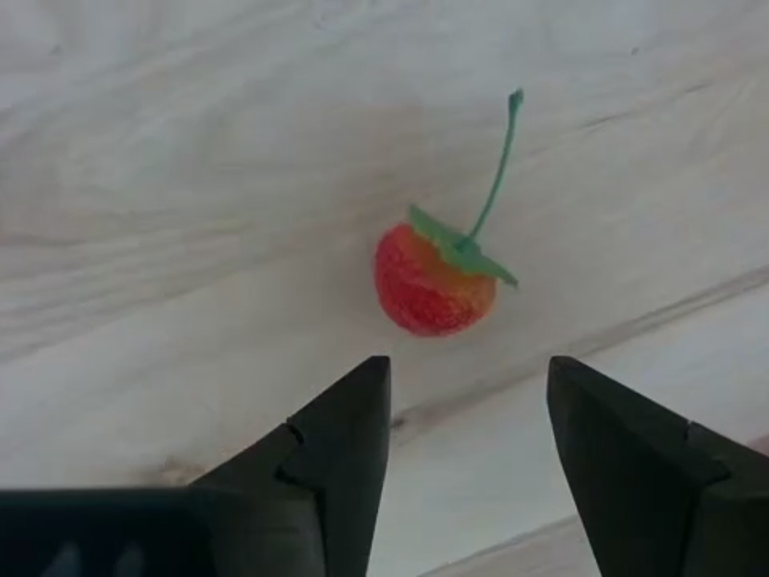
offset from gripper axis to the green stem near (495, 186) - 0.5 cm right; 3.8 cm up.
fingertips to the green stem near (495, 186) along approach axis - 2.3 cm.
